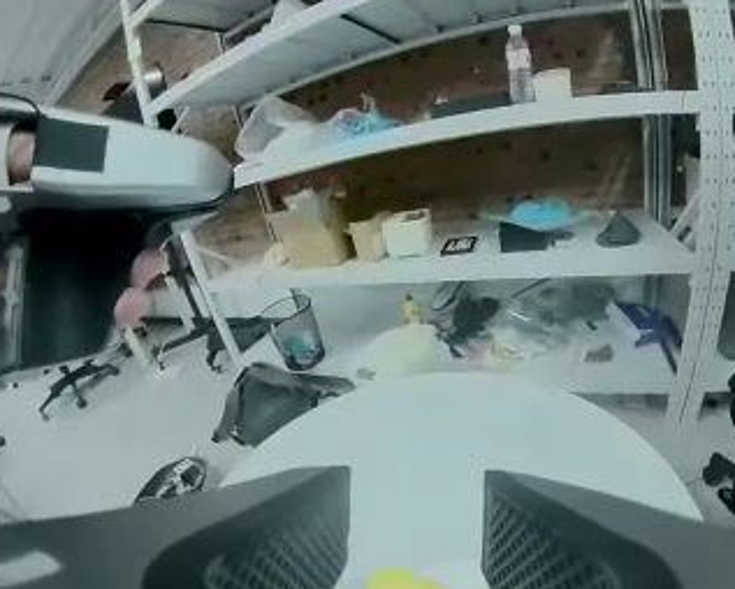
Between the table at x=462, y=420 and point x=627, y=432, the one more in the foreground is point x=627, y=432.
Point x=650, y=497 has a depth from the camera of 9.0 inches.
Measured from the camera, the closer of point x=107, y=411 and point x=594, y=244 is point x=594, y=244.
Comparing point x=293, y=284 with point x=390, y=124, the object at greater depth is point x=293, y=284.
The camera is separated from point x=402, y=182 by 64.1 inches.
